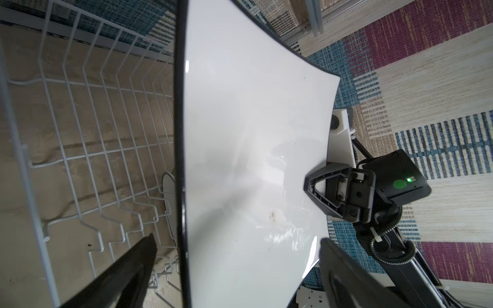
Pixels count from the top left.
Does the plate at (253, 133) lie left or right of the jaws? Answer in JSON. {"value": "right"}
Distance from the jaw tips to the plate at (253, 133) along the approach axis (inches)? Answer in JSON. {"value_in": 1.5}
